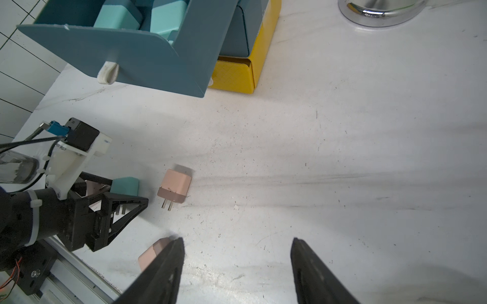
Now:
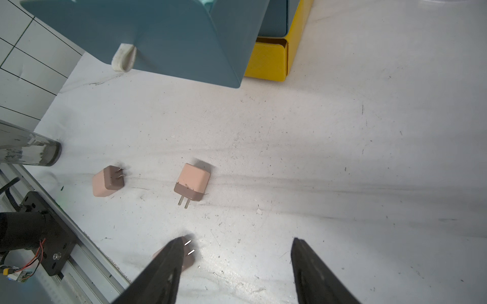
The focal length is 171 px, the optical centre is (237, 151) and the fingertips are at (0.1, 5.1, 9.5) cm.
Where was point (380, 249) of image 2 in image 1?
[335, 227]
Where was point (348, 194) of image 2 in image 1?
[309, 185]
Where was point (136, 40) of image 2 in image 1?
[118, 59]
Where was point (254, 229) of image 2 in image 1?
[232, 223]
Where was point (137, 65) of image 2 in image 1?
[120, 78]
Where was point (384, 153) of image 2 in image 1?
[334, 149]
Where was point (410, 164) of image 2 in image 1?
[354, 156]
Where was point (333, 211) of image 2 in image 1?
[297, 201]
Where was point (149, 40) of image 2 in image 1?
[129, 60]
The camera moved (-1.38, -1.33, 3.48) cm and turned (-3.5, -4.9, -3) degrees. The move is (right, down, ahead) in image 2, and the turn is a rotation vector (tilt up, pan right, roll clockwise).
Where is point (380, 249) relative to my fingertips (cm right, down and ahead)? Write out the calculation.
Same point in image 1: (335, 227)
Lens distortion: small
With the camera's turn undone = (335, 227) rotated by (3.5, 4.9, 3) degrees = (348, 224)
Shift in x = 348 - 380 = -32 px
Pixels from centre = 348 - 237 = 111 px
Depth = (focal length * move right - pixels from centre * move ahead) / shift = (171 * (-1.38) - 111 * 3.48) / (-32) = (-235.98 - 386.28) / (-32) = -622.26 / (-32) = 19.4 cm
Right of the camera: about 16.3 cm
Down from the camera: about 10.3 cm
Offset = (right, down, depth) - fingertips = (16.3, 10.3, 19.4) - (0.1, 5.1, 9.5) = (16.2, 5.2, 9.9) cm
Between the fingers? no
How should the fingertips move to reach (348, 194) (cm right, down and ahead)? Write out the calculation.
Same point in image 1: (309, 185)
Lens distortion: small
With the camera's turn undone = (309, 185) rotated by (3.5, 4.9, 3) degrees = (324, 180)
Shift in x = 324 - 348 = -24 px
Pixels from centre = 324 - 237 = 87 px
Depth = (focal length * move right - pixels from centre * move ahead) / shift = (171 * (-1.38) - 87 * 3.48) / (-24) = (-235.98 - 302.76) / (-24) = -538.74 / (-24) = 22.4 cm
Right of the camera: about 14.6 cm
Down from the camera: about 5.3 cm
Offset = (right, down, depth) - fingertips = (14.6, 5.3, 22.4) - (0.1, 5.1, 9.5) = (14.5, 0.2, 12.9) cm
Between the fingers? no
